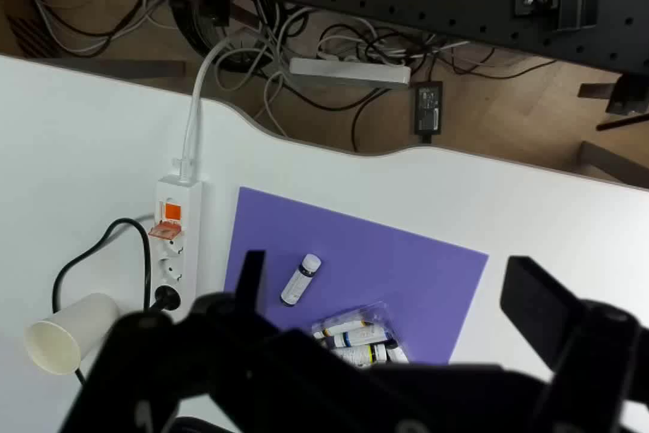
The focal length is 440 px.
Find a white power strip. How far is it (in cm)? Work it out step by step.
Position in the image: (316, 71)
Edge pixels: (290, 69), (409, 79)
Apparent span = √((409 − 290)² + (79 − 69)²) = 119 px
Actual span ≈ 31.5 cm
Distance from the camera = focal length × actual span / apparent span = 440 × 31.5 / 119 = 116.5 cm
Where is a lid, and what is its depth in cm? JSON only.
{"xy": [311, 262], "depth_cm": 57.0}
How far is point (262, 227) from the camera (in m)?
0.592
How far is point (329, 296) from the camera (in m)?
0.604
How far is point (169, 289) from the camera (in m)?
0.614
